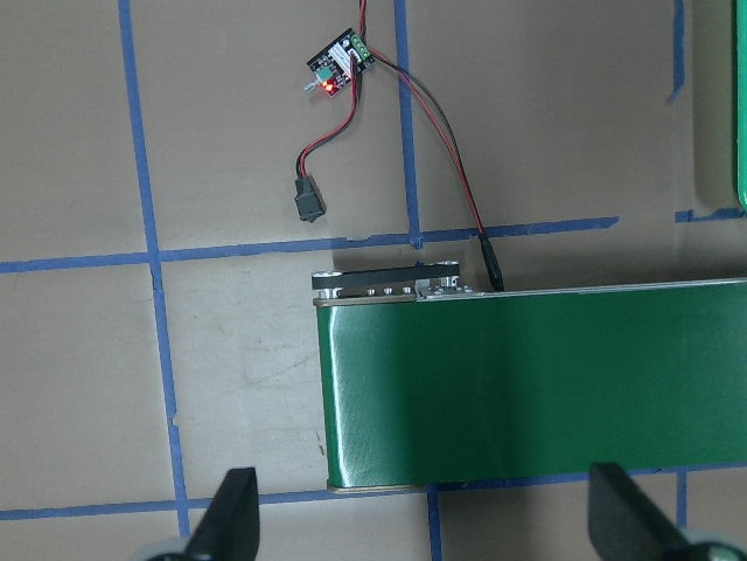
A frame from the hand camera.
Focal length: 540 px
Work out how much the end effector should move sideways and vertically to point at the circuit board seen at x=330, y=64.
A: 0.055 metres to the left, then 0.210 metres down
B: 0.055 metres to the right, then 0.210 metres down
C: 0.055 metres to the right, then 0.210 metres up
D: 0.055 metres to the left, then 0.210 metres up
D
What distance is the circuit board from the camera at?
A: 0.472 metres
B: 0.984 metres
A
